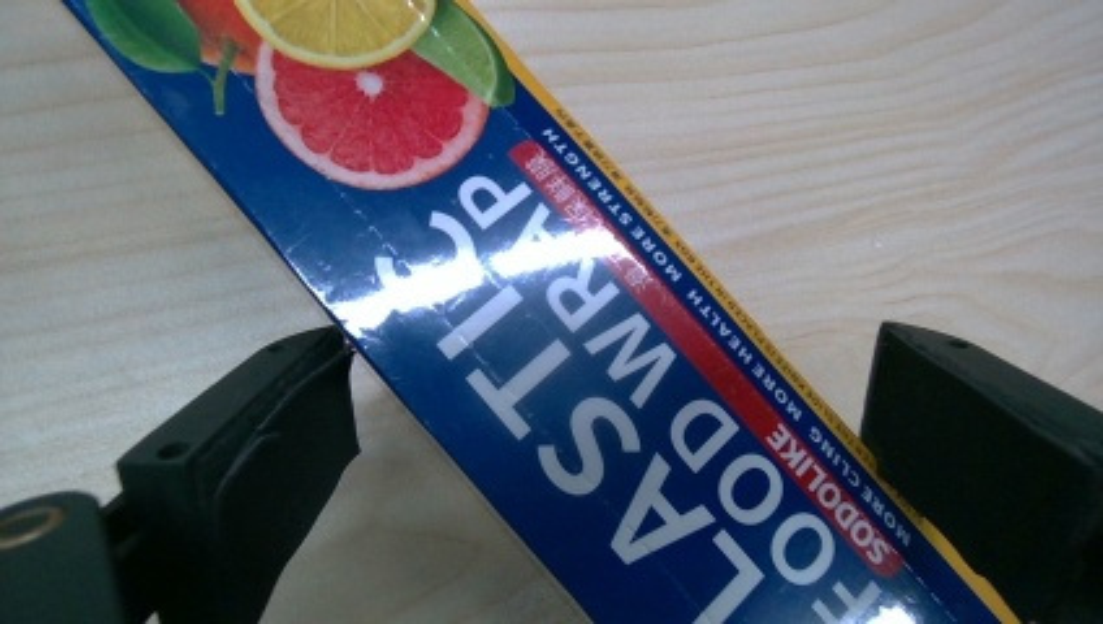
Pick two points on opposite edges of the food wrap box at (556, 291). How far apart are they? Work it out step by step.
Physical size ≈ 4.7 cm
Edges: (416, 415), (652, 208)
Size in the image = √((652 - 416)² + (415 - 208)²) = 314 px
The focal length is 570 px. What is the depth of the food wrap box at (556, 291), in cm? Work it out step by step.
Distance from the camera = focal length · physical size / size in the image = 570 · 4.7 / 314 = 8.5 cm
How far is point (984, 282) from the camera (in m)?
0.174
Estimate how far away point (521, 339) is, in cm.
7.9
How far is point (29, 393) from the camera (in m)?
0.110
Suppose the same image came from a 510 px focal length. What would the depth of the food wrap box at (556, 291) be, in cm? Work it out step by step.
Distance from the camera = focal length · physical size / size in the image = 510 · 4.7 / 314 = 7.6 cm
